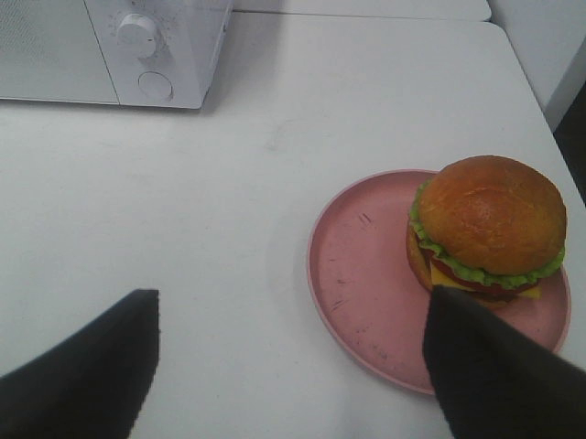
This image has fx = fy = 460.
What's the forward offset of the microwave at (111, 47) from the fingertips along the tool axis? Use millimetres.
390mm.
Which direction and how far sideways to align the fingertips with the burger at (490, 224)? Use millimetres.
Right by 138mm.
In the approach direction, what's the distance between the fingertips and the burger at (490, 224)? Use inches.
7.2in.
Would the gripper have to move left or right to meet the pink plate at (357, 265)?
Right.
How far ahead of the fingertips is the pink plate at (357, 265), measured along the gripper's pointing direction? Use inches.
9.7in.
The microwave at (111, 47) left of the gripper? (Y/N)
Y.
